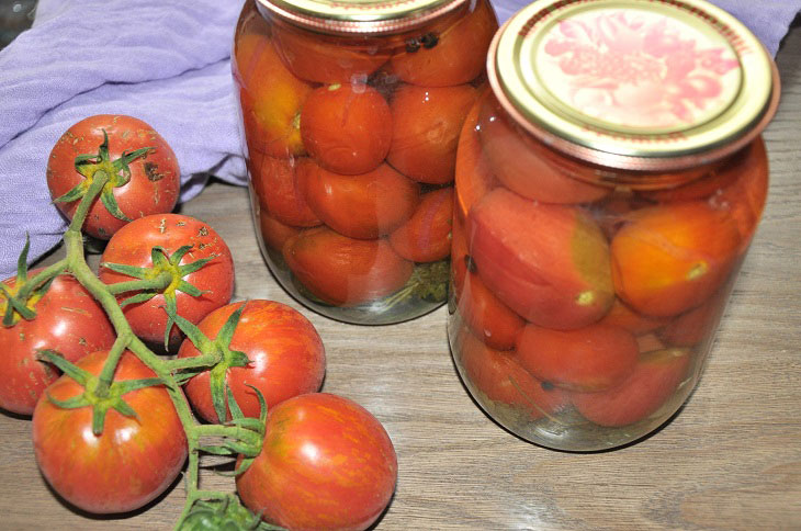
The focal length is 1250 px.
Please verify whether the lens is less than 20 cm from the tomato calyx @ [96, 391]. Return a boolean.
False

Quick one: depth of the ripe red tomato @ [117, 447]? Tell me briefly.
Looks like 42.5 cm.

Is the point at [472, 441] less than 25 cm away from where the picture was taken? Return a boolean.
False

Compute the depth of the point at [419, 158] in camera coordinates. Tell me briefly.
Looks like 46.7 cm.

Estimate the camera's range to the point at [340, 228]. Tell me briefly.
48.6 cm or so.

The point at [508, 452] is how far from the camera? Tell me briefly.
Looks like 48.8 cm.

